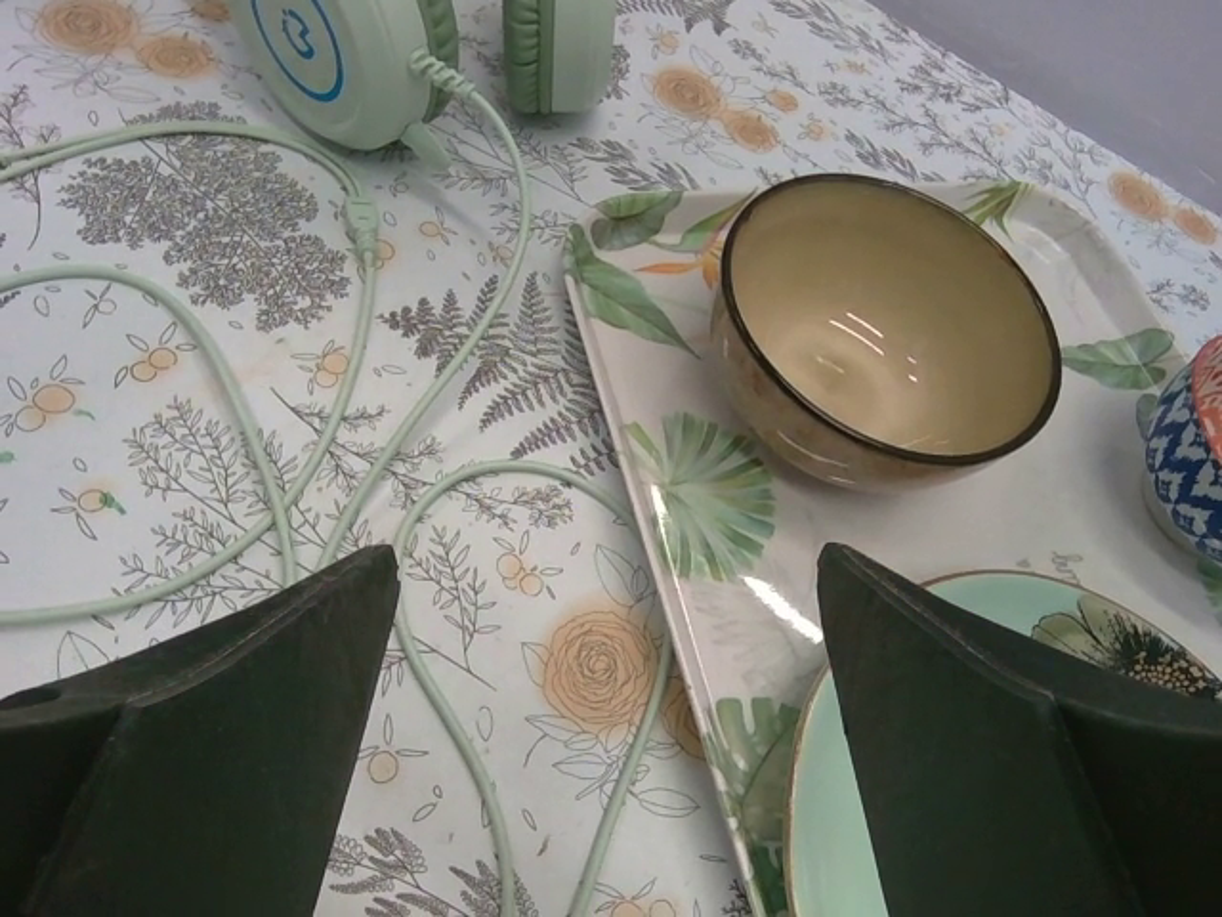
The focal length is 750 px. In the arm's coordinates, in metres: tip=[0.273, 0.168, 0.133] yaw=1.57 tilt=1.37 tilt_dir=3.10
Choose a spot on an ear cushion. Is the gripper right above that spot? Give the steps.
Ear cushion: at (447, 52)
Spot straight below the gripper: (534, 690)
Error right in the picture ≈ -0.054 m
Error up in the picture ≈ 0.229 m
Picture right, in the arm's axes = (cos(yaw), sin(yaw)) = (cos(1.57), sin(1.57)) = (0.001, 1.000)
Picture up, in the arm's axes = (-sin(yaw), cos(yaw)) = (-1.000, 0.001)
Move = error right × picture right + error up × picture up = -0.054 × (0.001, 1.000) + 0.229 × (-1.000, 0.001) = (-0.229, -0.054) m
Target = tip + move = (0.273, 0.168) + (-0.229, -0.054) = (0.044, 0.114) m
Distance to move = √((-0.229)² + (-0.054)²) = 0.235 m
Lined up (within 0.02 m)? 0.235 ≥ 0.02, so no
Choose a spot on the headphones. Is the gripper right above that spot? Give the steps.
Headphones: at (333, 58)
Spot straight below the gripper: (534, 690)
Error right in the picture ≈ -0.098 m
Error up in the picture ≈ 0.223 m
Picture right, in the arm's axes = (cos(yaw), sin(yaw)) = (cos(1.57), sin(1.57)) = (0.001, 1.000)
Picture up, in the arm's axes = (-sin(yaw), cos(yaw)) = (-1.000, 0.001)
Move = error right × picture right + error up × picture up = -0.098 × (0.001, 1.000) + 0.223 × (-1.000, 0.001) = (-0.223, -0.098) m
Target = tip + move = (0.273, 0.168) + (-0.223, -0.098) = (0.050, 0.070) m
Distance to move = √((-0.223)² + (-0.098)²) = 0.244 m
Lined up (within 0.02 m)? 0.244 ≥ 0.02, so no
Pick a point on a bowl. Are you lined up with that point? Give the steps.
Bowl: at (888, 352)
Spot straight below the gripper: (534, 690)
Error right in the picture ≈ 0.140 m
Error up in the picture ≈ 0.141 m
Picture right, in the arm's axes = (cos(yaw), sin(yaw)) = (cos(1.57), sin(1.57)) = (0.001, 1.000)
Picture up, in the arm's axes = (-sin(yaw), cos(yaw)) = (-1.000, 0.001)
Move = error right × picture right + error up × picture up = 0.140 × (0.001, 1.000) + 0.141 × (-1.000, 0.001) = (-0.141, 0.140) m
Target = tip + move = (0.273, 0.168) + (-0.141, 0.140) = (0.132, 0.308) m
Distance to move = √((-0.141)² + 0.140²) = 0.199 m
Lined up (within 0.02 m)? 0.199 ≥ 0.02, so no
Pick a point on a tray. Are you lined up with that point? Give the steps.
Tray: at (1058, 511)
Spot straight below the gripper: (534, 690)
Error right in the picture ≈ 0.225 m
Error up in the picture ≈ 0.085 m
Picture right, in the arm's axes = (cos(yaw), sin(yaw)) = (cos(1.57), sin(1.57)) = (0.001, 1.000)
Picture up, in the arm's axes = (-sin(yaw), cos(yaw)) = (-1.000, 0.001)
Move = error right × picture right + error up × picture up = 0.225 × (0.001, 1.000) + 0.085 × (-1.000, 0.001) = (-0.085, 0.225) m
Target = tip + move = (0.273, 0.168) + (-0.085, 0.225) = (0.188, 0.393) m
Distance to move = √((-0.085)² + 0.225²) = 0.241 m
Lined up (within 0.02 m)? 0.241 ≥ 0.02, so no
